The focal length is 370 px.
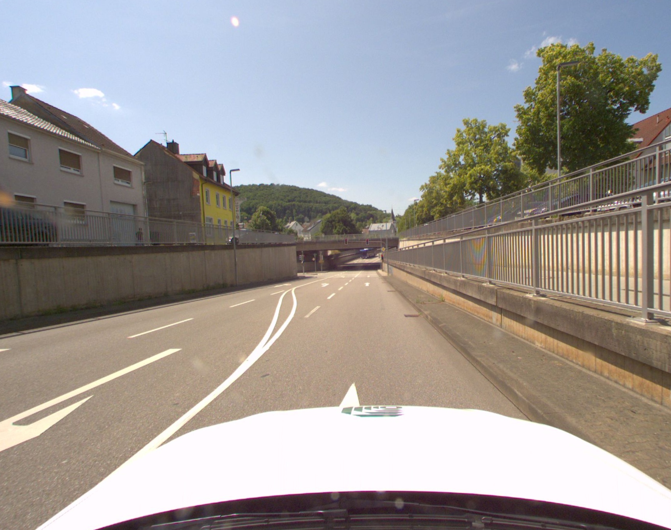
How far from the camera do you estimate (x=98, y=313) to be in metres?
12.9

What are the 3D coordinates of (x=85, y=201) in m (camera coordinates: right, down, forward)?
(-15.34, -3.90, 24.63)

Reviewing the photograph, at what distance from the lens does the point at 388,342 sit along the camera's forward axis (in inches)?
286

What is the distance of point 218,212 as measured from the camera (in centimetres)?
4699

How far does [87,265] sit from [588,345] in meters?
15.3

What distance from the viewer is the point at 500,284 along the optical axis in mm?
8124

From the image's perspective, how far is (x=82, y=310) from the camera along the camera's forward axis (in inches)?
540

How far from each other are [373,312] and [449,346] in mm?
5355

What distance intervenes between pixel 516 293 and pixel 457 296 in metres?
4.83

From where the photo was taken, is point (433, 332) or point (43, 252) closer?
point (433, 332)

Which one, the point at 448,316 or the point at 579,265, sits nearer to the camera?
the point at 579,265

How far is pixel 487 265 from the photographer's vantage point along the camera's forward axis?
8244 mm

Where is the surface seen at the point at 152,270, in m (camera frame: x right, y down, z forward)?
(-8.27, 0.26, 17.90)

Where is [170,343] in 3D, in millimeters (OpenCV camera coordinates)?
(-3286, 1567, 7873)

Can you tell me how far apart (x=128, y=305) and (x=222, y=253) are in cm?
1120

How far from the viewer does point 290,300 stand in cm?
1643

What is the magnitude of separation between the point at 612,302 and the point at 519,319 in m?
2.62

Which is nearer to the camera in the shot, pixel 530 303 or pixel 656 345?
pixel 656 345

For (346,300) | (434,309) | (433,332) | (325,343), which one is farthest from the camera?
(346,300)

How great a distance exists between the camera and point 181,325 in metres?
10.1

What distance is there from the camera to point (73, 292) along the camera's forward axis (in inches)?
526

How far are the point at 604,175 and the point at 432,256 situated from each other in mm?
7307

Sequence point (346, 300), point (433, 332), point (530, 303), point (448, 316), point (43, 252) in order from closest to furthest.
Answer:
point (530, 303)
point (433, 332)
point (448, 316)
point (43, 252)
point (346, 300)
